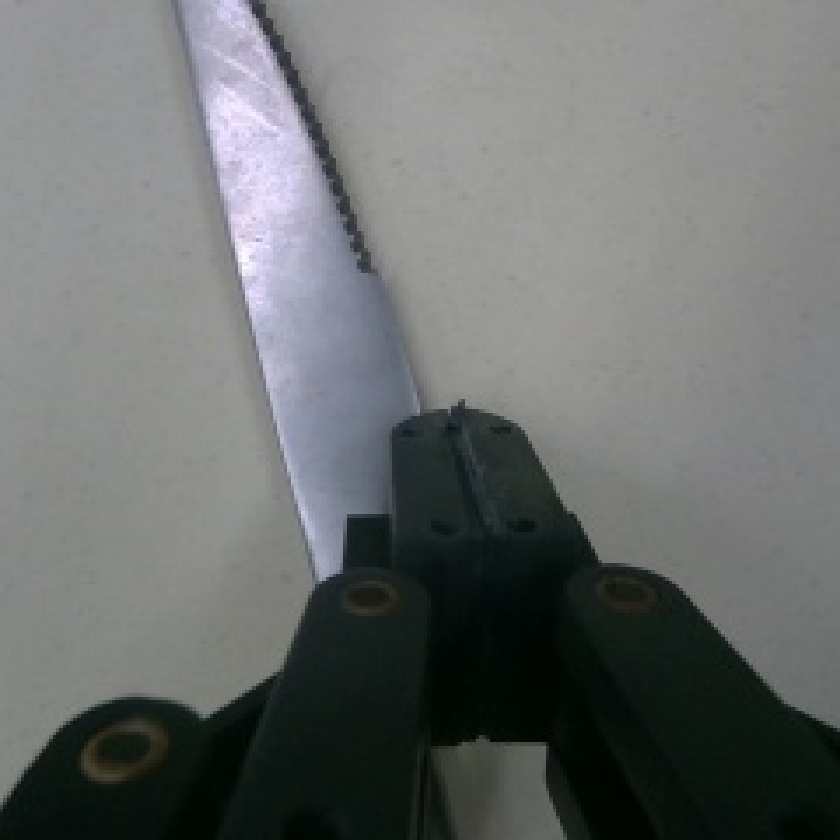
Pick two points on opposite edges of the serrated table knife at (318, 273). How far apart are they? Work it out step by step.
Actual size ≈ 1.9 cm
Edge pixels: (242, 291), (365, 263)
Apparent size = √((365 - 242)² + (291 - 263)²) = 126 px
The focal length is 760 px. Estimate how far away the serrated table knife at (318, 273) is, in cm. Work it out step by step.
Depth = focal length · actual size / apparent size = 760 · 1.9 / 126 = 11.5 cm
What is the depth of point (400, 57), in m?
0.123
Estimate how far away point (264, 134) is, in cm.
12.1
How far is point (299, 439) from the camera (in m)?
0.104
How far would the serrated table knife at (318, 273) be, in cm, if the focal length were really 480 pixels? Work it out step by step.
Depth = focal length · actual size / apparent size = 480 · 1.9 / 126 = 7.2 cm
